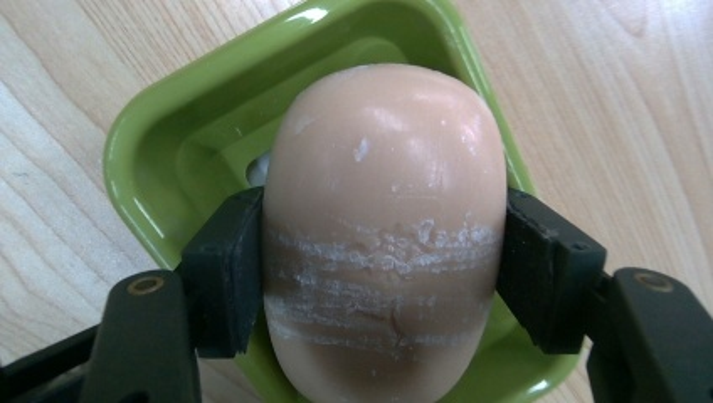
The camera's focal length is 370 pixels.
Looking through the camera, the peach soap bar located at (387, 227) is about 7.3 cm away.
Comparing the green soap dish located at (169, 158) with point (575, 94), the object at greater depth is point (575, 94).
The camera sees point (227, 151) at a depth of 11.3 cm.
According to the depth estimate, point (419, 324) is 7.9 cm from the camera.
